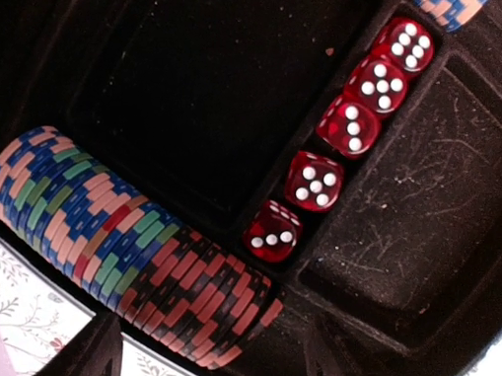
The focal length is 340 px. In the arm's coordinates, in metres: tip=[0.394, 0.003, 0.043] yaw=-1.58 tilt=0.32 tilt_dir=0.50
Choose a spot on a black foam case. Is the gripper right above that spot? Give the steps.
Black foam case: pixel (190, 50)
Where the gripper would land: (214, 329)
Offset right in the image ≈ -0.013 m
Offset up in the image ≈ 0.086 m
Image right, in the arm's axes = (cos(yaw), sin(yaw)) = (cos(-1.58), sin(-1.58)) = (-0.009, -1.000)
Image up, in the arm's axes = (-sin(yaw), cos(yaw)) = (1.000, -0.009)
Move = offset right × image right + offset up × image up = -0.013 × (-0.009, -1.000) + 0.086 × (1.000, -0.009) = (0.086, 0.012) m
Goal = tip + move = (0.394, 0.003) + (0.086, 0.012) = (0.480, 0.015) m
Length of the move = √(0.086² + 0.012²) = 0.087 m
Lined up (within 0.02 m)? 0.087 ≥ 0.02, so no
